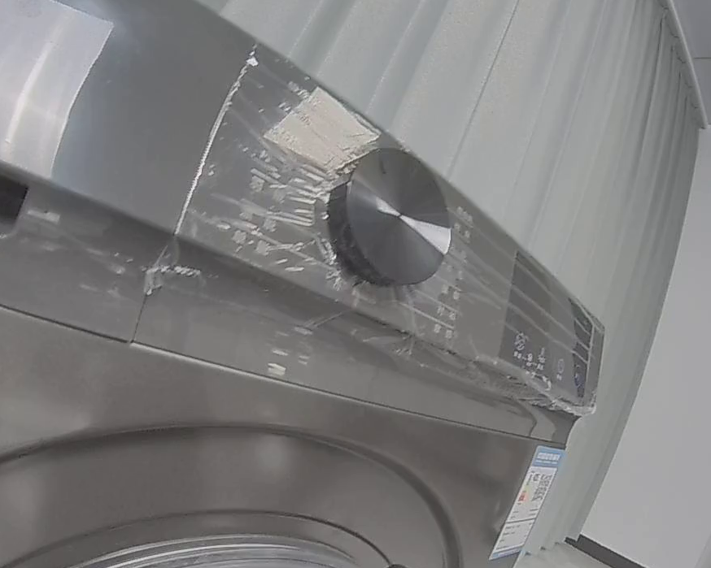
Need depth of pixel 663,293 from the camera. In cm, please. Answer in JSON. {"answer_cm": 214.9}
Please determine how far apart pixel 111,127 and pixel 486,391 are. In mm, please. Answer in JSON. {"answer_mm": 234}
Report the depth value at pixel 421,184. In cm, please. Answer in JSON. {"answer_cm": 19.0}
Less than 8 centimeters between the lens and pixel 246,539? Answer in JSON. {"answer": false}
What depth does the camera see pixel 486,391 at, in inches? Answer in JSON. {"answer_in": 9.9}
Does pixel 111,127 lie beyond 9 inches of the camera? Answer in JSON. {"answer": false}
